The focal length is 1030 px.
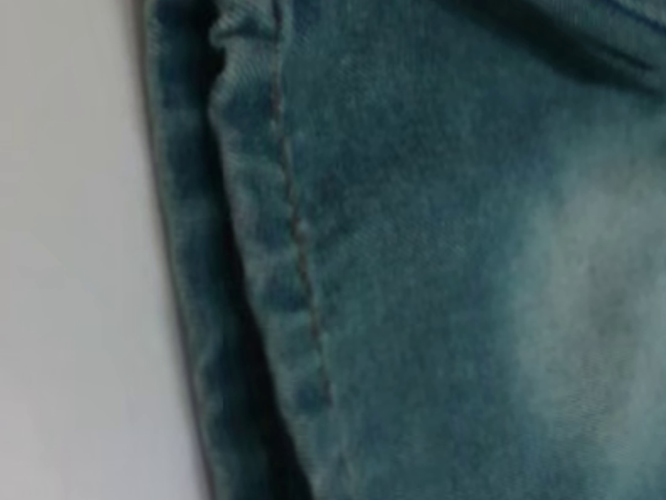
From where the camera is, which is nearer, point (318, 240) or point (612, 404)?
point (318, 240)

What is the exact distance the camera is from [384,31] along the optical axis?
20.3cm

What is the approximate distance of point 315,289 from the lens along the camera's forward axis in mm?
183

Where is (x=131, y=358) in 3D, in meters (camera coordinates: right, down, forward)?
(-0.031, 0.017, 0.157)

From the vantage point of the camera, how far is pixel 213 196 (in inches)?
6.61

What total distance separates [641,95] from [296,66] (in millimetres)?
128

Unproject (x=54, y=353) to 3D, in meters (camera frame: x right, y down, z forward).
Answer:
(-0.040, 0.015, 0.147)

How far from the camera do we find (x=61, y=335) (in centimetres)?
14.8

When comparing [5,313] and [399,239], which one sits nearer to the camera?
[5,313]

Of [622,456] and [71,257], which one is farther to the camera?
[622,456]

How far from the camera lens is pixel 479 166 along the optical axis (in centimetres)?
22.5

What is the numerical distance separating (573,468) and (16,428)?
0.479 ft

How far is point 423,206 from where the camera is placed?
20.9 centimetres

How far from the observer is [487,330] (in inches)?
8.79

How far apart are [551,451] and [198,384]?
10.6 centimetres

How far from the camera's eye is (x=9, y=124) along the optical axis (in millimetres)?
145

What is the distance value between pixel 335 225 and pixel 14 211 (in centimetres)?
6.3

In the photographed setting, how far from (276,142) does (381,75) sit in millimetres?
34

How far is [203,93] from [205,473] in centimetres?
6.2

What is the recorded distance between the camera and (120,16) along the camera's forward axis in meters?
0.161

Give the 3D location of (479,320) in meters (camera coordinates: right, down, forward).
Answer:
(0.031, 0.015, 0.221)
